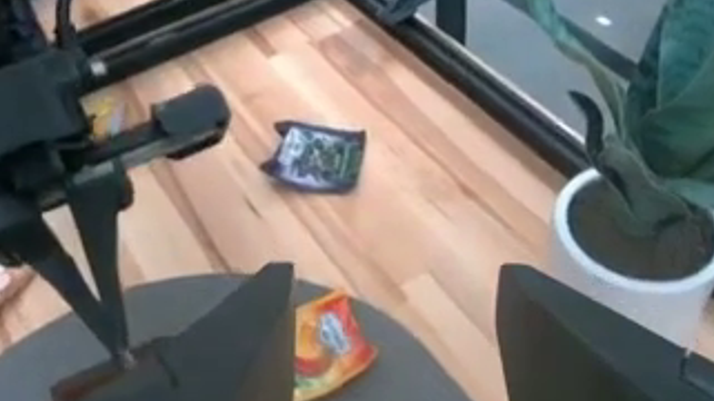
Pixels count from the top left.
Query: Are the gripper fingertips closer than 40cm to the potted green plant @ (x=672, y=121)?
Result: yes
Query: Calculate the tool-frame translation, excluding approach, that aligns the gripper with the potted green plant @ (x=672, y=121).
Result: 14.4cm to the right, then 3.9cm down
